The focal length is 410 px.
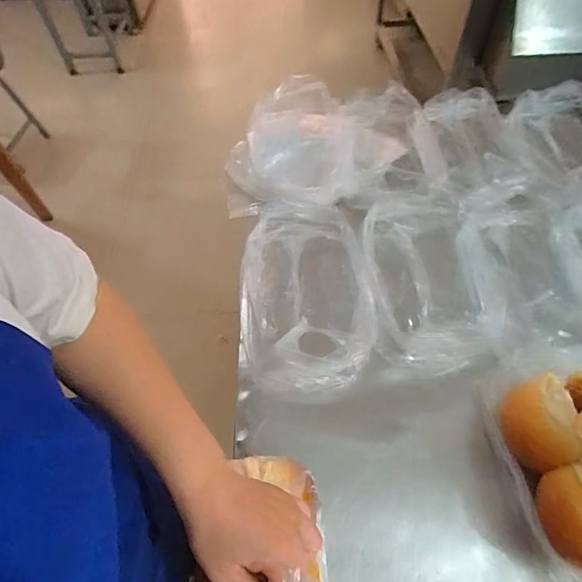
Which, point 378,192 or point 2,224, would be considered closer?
point 2,224

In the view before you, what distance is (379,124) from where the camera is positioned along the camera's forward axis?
951 millimetres

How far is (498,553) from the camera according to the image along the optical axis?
0.521 metres

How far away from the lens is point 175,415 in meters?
0.346

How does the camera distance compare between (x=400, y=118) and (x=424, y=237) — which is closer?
(x=424, y=237)

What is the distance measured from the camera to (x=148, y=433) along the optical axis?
33.3 cm

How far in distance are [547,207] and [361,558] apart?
699 millimetres

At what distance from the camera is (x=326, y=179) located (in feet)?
2.650

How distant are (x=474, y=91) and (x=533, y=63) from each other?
0.793m

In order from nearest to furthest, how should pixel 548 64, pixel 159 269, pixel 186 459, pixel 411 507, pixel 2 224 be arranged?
pixel 2 224 < pixel 186 459 < pixel 411 507 < pixel 548 64 < pixel 159 269

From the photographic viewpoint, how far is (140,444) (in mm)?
332

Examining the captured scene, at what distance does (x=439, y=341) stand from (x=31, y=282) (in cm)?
52.3

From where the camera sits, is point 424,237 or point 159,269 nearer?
point 424,237

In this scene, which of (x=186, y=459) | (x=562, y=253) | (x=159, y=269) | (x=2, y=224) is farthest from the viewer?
(x=159, y=269)

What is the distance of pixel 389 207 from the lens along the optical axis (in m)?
0.762

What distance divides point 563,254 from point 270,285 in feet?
1.772

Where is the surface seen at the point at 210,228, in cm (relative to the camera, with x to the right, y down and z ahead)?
(-37.8, -29.6, 194.1)

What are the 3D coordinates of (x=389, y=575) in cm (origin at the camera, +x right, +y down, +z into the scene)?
(12.3, 35.6, 50.0)

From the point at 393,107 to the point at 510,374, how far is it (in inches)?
25.80

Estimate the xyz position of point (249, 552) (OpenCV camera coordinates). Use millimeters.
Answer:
(-31, 197, 305)

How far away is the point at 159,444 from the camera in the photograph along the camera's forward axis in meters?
0.331

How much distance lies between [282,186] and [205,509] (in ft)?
1.964

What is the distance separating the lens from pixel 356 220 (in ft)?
2.761
